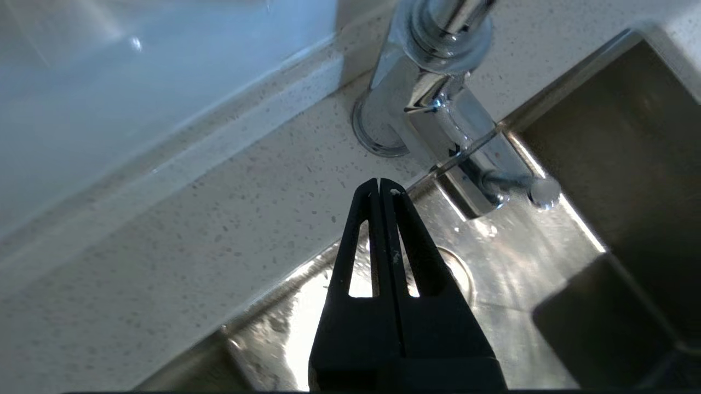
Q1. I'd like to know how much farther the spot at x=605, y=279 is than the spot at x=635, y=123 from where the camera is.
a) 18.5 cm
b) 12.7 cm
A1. b

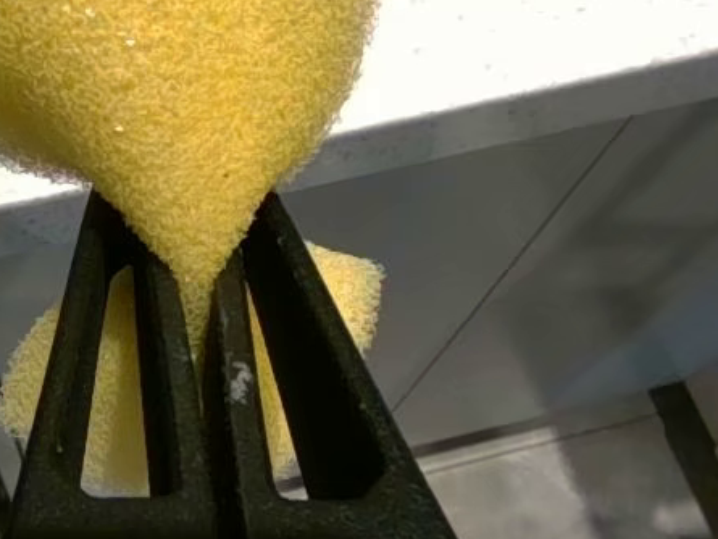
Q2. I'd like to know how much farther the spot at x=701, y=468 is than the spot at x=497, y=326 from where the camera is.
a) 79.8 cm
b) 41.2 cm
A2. b

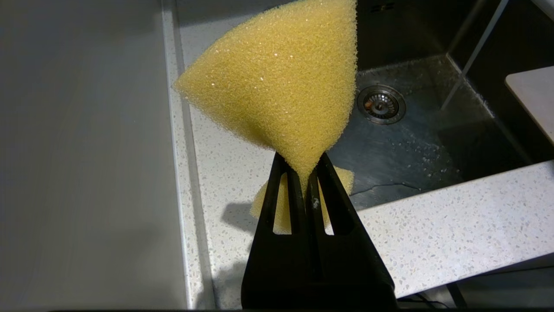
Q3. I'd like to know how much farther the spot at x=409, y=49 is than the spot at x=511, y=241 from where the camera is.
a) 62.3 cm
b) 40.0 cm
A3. b

